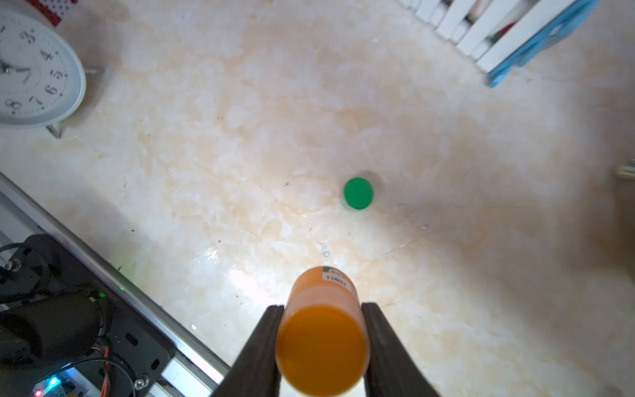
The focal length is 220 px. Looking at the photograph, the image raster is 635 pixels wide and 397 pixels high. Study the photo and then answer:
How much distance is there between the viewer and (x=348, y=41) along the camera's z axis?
279mm

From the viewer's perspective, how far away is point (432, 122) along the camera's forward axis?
0.272m

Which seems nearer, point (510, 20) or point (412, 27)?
point (510, 20)

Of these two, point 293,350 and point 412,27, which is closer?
point 293,350

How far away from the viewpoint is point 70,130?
265mm

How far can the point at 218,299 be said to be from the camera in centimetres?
25.1

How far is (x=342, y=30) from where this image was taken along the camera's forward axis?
0.280 m

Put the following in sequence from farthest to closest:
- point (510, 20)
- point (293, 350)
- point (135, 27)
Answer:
point (135, 27)
point (510, 20)
point (293, 350)

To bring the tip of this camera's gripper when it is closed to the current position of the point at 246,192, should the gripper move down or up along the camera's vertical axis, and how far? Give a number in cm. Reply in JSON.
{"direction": "up", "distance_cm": 5.3}

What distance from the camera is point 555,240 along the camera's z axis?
10.31 inches

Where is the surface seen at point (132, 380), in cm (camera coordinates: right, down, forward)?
(-19.5, 18.0, 23.1)

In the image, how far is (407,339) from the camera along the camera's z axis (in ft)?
0.820

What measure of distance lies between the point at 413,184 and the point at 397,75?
12.8 cm

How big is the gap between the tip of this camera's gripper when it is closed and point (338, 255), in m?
0.164

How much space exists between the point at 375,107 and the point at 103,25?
352 millimetres

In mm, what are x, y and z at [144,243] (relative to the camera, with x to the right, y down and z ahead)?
(-202, 52, 255)

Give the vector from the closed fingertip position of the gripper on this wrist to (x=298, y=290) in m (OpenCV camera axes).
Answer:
(-0.009, -0.017, -0.011)

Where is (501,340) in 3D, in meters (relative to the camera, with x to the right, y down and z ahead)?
(0.206, 0.154, 0.251)

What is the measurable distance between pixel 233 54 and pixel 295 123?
11.3 cm

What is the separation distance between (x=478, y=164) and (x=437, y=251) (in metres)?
0.110

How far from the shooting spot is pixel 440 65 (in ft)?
0.912

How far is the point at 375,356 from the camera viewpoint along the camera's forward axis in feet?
0.231

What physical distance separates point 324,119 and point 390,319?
23.0 cm

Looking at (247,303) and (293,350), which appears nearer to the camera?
(293,350)

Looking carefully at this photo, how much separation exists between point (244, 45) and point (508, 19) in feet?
0.947

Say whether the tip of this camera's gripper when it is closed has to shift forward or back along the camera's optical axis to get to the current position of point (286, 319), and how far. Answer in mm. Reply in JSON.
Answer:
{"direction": "back", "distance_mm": 22}

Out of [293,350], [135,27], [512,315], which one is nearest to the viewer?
[293,350]
